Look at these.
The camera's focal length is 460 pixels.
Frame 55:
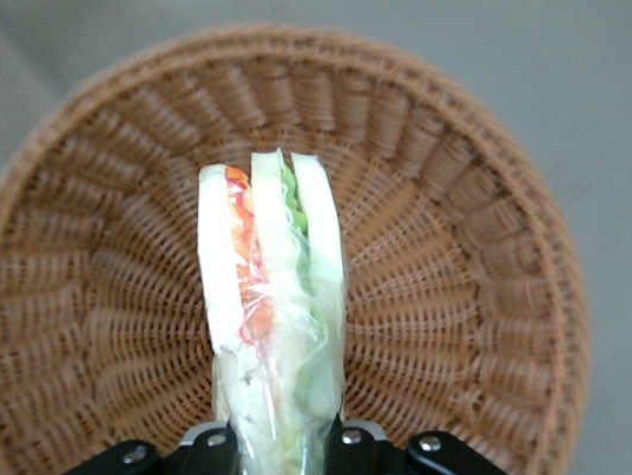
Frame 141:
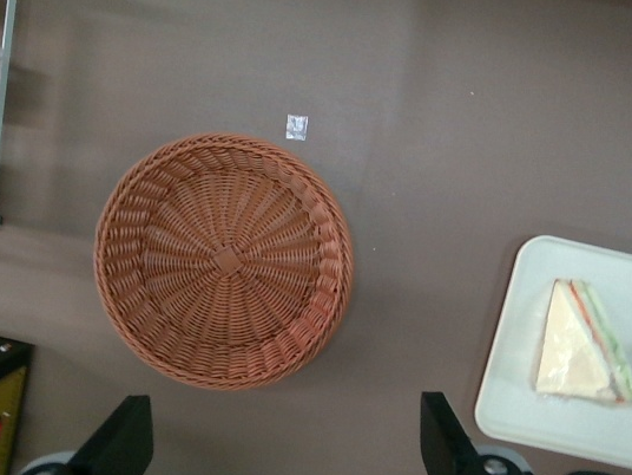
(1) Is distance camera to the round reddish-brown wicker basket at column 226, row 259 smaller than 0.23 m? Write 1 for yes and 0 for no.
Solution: 0
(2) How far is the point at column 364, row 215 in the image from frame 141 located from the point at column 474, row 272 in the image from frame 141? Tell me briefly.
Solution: Around 0.155 m, point to point.
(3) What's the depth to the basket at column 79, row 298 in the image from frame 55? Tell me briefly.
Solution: The basket at column 79, row 298 in the image from frame 55 sits about 0.259 m away.
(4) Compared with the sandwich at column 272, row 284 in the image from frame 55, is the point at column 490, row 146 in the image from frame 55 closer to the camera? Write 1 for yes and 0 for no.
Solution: 0
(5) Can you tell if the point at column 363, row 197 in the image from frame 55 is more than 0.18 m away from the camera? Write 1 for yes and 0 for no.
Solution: 1
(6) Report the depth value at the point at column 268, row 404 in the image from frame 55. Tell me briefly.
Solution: Roughly 0.124 m from the viewpoint.
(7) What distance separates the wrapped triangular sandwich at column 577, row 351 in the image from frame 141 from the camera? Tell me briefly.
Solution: It's roughly 0.576 m from the lens.
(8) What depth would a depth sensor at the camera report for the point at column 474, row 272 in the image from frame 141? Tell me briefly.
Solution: Close to 0.571 m.
